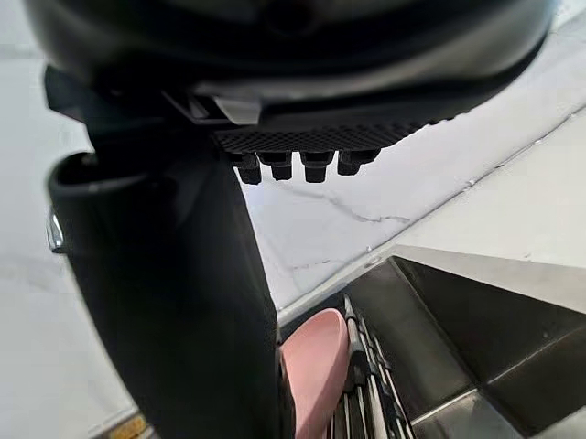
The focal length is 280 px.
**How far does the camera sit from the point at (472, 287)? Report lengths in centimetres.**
17.2 centimetres

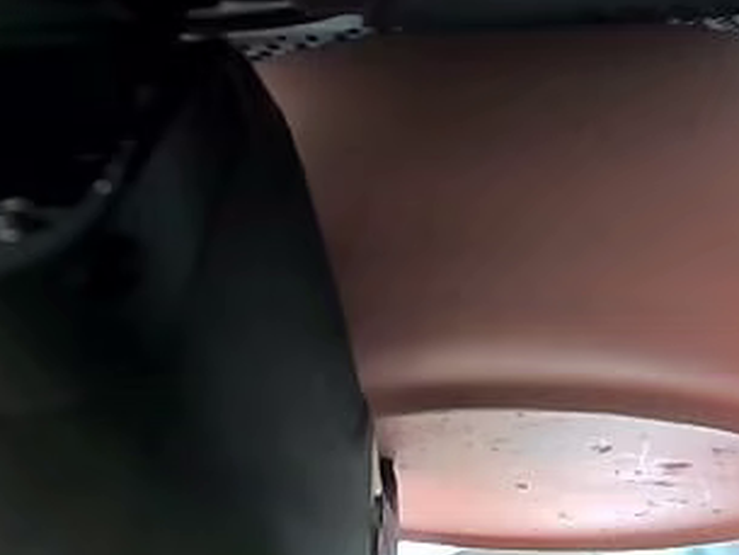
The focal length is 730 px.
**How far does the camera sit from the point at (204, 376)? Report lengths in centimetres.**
5.7 centimetres

